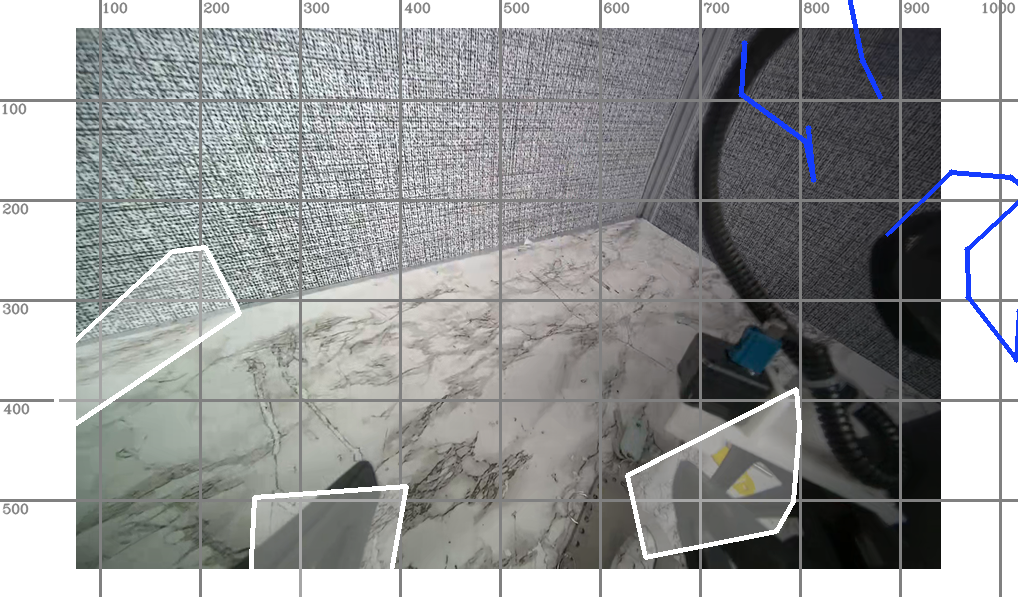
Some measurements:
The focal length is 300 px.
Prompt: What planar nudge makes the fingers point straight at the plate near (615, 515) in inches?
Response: right: 3.4; down: 7.5

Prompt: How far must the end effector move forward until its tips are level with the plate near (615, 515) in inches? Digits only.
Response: 4.0

